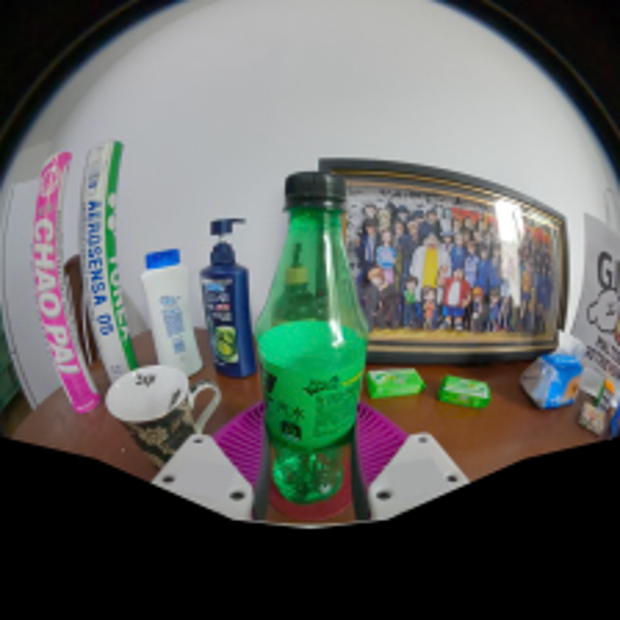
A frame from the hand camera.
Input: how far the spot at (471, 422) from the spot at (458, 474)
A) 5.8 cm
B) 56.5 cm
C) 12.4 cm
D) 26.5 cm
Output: D
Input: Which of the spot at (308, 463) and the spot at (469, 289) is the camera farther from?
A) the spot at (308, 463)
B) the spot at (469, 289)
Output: B
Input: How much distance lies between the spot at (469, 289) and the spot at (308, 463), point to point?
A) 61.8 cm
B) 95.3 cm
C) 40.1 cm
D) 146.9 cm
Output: C
